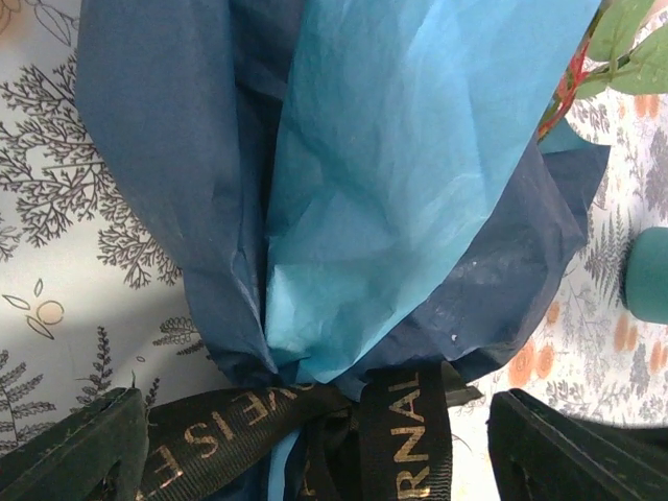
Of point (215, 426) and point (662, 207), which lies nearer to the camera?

point (215, 426)

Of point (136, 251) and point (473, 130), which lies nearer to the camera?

point (473, 130)

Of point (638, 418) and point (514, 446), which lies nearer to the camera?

point (514, 446)

